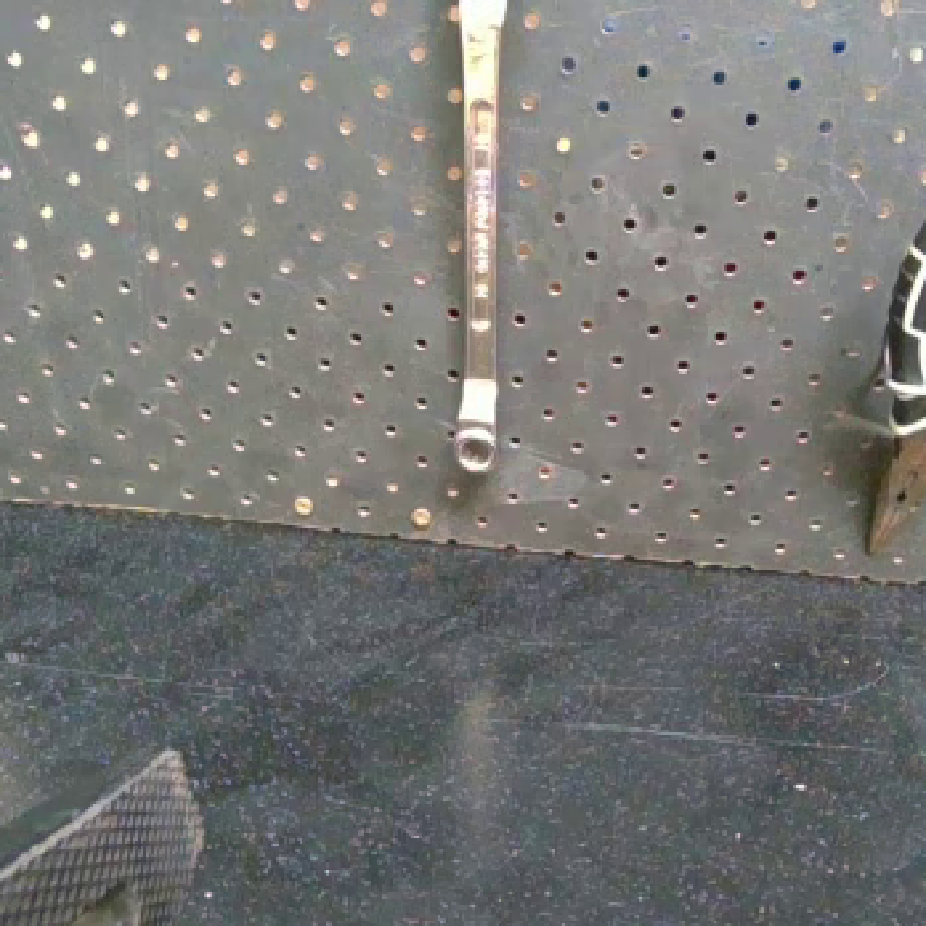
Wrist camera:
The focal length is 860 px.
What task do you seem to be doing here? I seem to be picking up or hanging tools at a perforated tool board.
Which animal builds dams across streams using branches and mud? The beaver
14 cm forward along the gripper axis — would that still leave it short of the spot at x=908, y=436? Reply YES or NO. YES
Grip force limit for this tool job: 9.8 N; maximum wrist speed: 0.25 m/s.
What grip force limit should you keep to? The grip force limit is 9.8 N.
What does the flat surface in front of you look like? It is a dark, speckled surface with some light scratches.
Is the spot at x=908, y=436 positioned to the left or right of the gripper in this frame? right
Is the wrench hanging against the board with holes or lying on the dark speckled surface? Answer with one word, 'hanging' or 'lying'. Hanging
